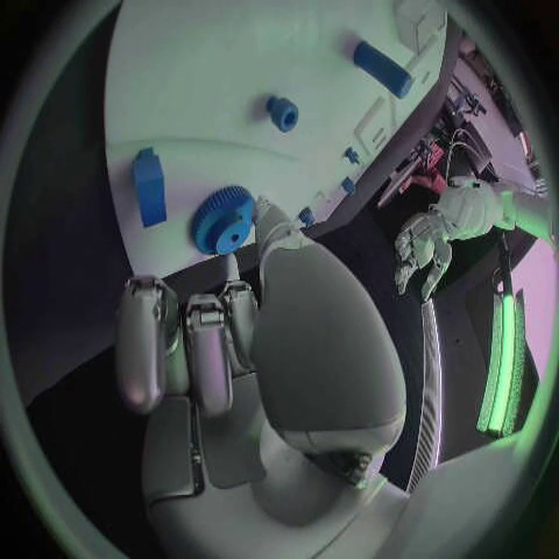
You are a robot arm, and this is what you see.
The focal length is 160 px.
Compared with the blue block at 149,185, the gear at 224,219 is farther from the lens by 3 inches.
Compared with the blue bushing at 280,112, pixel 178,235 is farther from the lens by 2 inches.
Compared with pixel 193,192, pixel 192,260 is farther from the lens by 2 inches.
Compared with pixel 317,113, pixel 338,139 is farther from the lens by 2 inches.
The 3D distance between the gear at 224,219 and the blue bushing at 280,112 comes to 3 inches.
